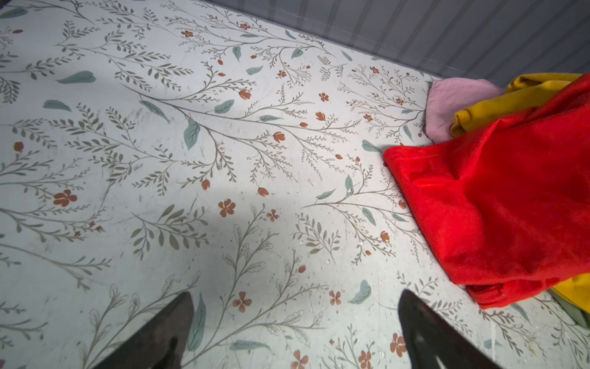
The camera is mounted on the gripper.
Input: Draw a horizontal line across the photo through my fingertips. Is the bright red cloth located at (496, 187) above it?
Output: Yes.
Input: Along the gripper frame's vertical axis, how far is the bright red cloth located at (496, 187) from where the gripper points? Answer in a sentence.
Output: The gripper should go 2.3 cm down.
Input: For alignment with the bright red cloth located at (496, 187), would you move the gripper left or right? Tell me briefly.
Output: Easy: right.
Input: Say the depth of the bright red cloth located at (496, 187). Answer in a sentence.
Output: It's roughly 23.9 cm from the lens.
